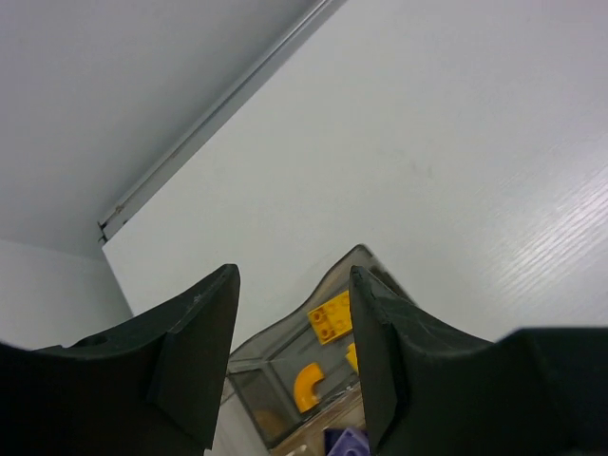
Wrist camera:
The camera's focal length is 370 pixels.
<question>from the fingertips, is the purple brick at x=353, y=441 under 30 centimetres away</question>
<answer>yes</answer>
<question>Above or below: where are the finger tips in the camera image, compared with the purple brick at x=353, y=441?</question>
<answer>above</answer>
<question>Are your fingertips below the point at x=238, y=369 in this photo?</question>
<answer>no</answer>
